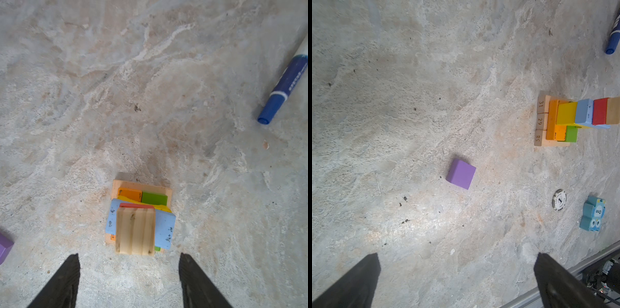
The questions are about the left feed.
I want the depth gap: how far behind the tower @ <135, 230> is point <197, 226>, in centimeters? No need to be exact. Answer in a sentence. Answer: The front-to-back separation from the tower @ <135, 230> back to point <197, 226> is 11 centimetres.
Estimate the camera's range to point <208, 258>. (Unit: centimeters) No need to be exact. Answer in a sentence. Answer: In this image, the depth of point <208, 258> is roughly 23 centimetres.
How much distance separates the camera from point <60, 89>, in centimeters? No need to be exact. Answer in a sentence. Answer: The camera is separated from point <60, 89> by 23 centimetres.
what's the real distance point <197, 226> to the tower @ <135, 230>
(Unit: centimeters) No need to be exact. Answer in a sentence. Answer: The direct distance between point <197, 226> and the tower @ <135, 230> works out to 14 centimetres.
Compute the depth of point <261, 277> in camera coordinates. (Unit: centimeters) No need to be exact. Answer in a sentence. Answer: From the look of it, point <261, 277> is 24 centimetres from the camera.
